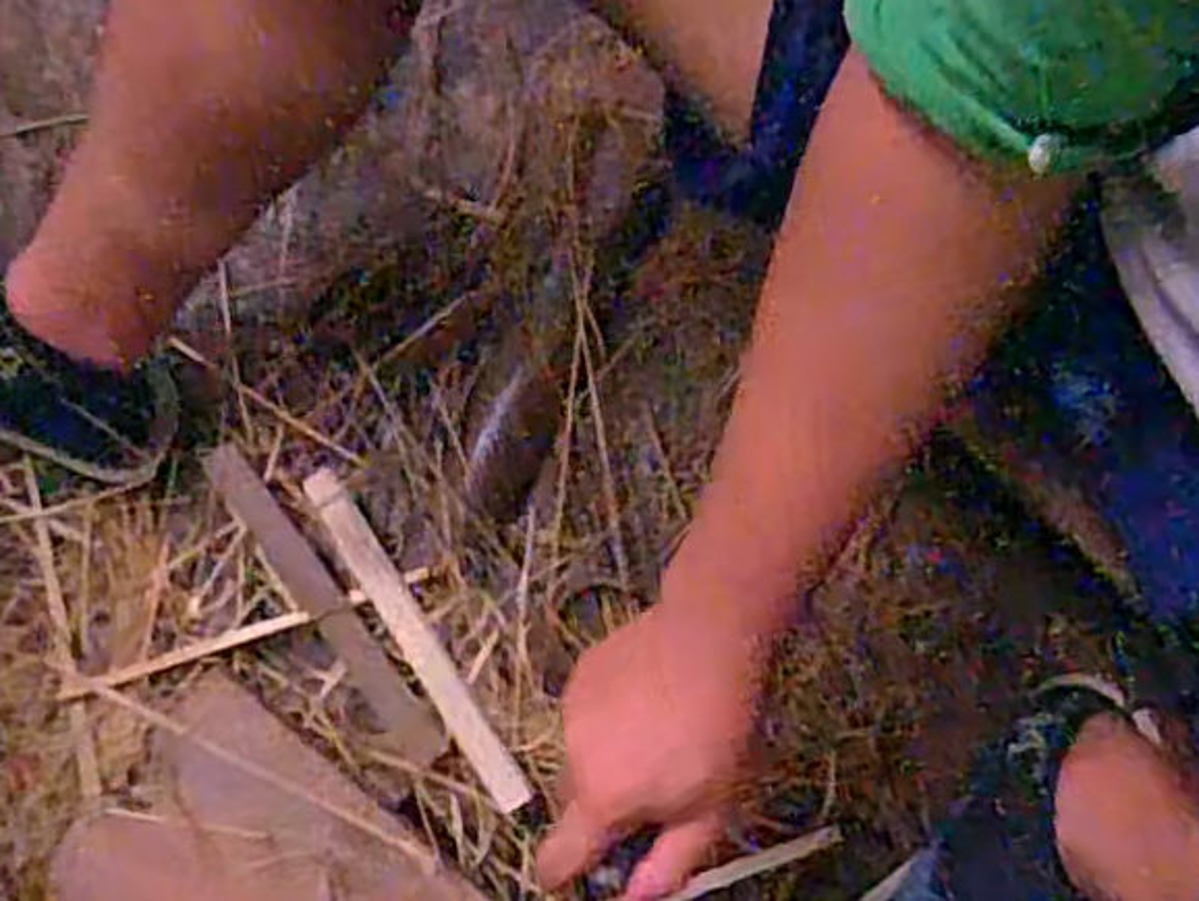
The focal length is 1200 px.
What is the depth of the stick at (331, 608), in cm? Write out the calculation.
Edge pixels: (215, 448), (433, 761)
True size ≈ 21.6 cm
Apparent size = √((433 - 215)² + (761 - 448)²) = 381 px
Depth = focal length × true size / apparent size = 1200 × 21.6 / 381 = 68.0 cm
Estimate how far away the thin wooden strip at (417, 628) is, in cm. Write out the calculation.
Edge pixels: (313, 473), (520, 806)
True size ≈ 21.8 cm
Apparent size = √((520 - 313)² + (806 - 473)²) = 392 px
Depth = focal length × true size / apparent size = 1200 × 21.8 / 392 = 66.7 cm
